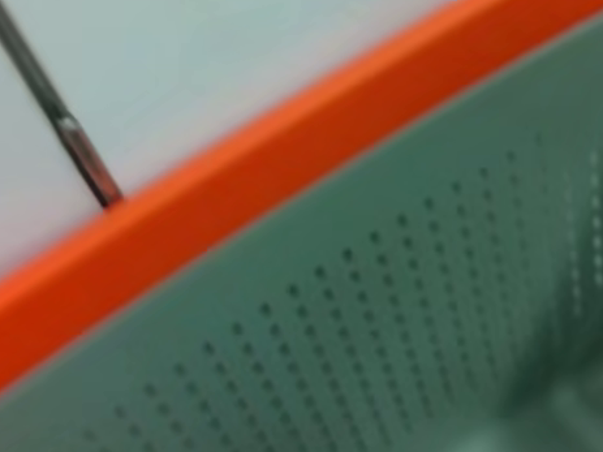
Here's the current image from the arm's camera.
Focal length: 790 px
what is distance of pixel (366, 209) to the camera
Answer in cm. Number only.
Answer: 22.9
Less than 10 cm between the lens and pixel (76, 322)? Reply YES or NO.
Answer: NO
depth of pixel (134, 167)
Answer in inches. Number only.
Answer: 7.8
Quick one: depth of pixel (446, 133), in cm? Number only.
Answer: 22.7
